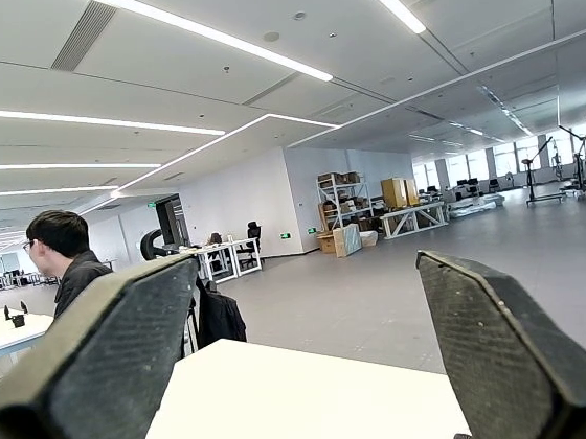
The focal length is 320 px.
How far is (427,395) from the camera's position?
44.2cm

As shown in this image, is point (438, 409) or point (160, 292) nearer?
point (160, 292)

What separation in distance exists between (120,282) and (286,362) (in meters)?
0.64

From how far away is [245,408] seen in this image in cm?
51.1

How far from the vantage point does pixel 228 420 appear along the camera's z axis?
485mm

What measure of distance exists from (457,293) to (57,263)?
160.8cm

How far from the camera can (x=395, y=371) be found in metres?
0.52

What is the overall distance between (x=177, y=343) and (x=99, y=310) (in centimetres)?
3.0

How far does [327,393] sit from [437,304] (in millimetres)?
492

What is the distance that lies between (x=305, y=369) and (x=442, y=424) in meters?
0.27

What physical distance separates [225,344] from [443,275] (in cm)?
82.3

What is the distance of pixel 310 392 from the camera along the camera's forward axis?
0.51m

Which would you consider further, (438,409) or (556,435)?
(438,409)

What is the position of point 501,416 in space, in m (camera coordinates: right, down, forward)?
(0.041, 0.039, 0.059)

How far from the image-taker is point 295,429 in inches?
16.97

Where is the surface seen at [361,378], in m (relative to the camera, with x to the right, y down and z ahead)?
(0.117, 0.273, 0.521)

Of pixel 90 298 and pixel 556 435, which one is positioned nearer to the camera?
pixel 556 435

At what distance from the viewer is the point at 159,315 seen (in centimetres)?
7.7

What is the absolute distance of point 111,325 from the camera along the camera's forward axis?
0.200ft

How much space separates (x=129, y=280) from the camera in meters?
0.07

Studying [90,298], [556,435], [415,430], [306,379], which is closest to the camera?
[556,435]

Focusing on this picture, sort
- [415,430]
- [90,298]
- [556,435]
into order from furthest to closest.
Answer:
[415,430]
[90,298]
[556,435]

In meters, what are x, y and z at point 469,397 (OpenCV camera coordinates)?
(0.042, 0.042, 0.071)
